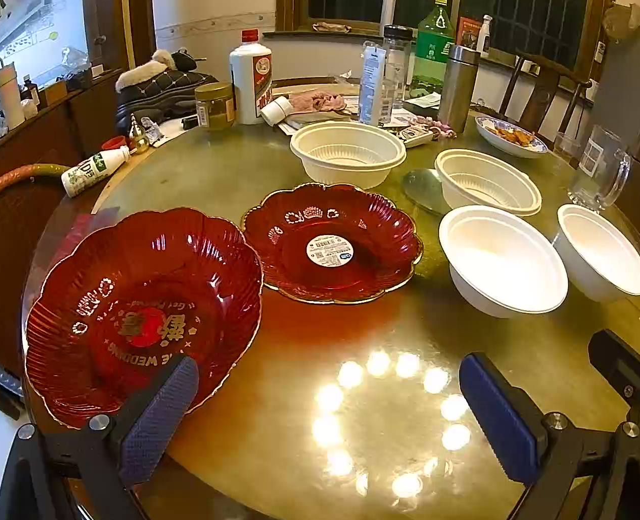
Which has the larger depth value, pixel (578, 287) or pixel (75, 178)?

Pixel (75, 178).

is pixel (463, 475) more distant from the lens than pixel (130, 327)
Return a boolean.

False

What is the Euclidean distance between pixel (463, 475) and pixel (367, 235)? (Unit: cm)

23.6 cm.

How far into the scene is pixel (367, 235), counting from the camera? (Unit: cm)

30.4 cm.

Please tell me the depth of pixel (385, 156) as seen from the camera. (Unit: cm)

40.0 cm.

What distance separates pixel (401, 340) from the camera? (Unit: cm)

26.3 cm.

